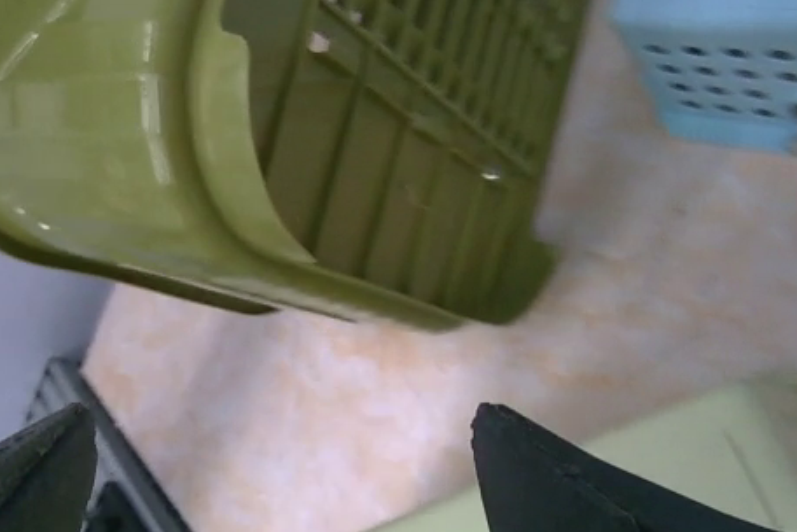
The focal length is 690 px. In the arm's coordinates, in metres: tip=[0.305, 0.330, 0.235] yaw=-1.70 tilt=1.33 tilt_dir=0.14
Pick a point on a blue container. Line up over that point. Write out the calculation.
Blue container: at (738, 13)
Going straight down, the gripper lands at: (657, 490)
Error right in the picture ≈ 0.081 m
Error up in the picture ≈ 0.141 m
Picture right, in the arm's axes = (cos(yaw), sin(yaw)) = (cos(-1.70), sin(-1.70)) = (-0.129, -0.992)
Picture up, in the arm's axes = (-sin(yaw), cos(yaw)) = (0.992, -0.129)
Move = error right × picture right + error up × picture up = 0.081 × (-0.129, -0.992) + 0.141 × (0.992, -0.129) = (0.129, -0.099) m
New position = tip + move = (0.305, 0.330) + (0.129, -0.099) = (0.434, 0.231) m
Length of the move = √(0.129² + (-0.099)²) = 0.163 m
Already lined up (within 0.02 m)? 0.163 ≥ 0.02, so no
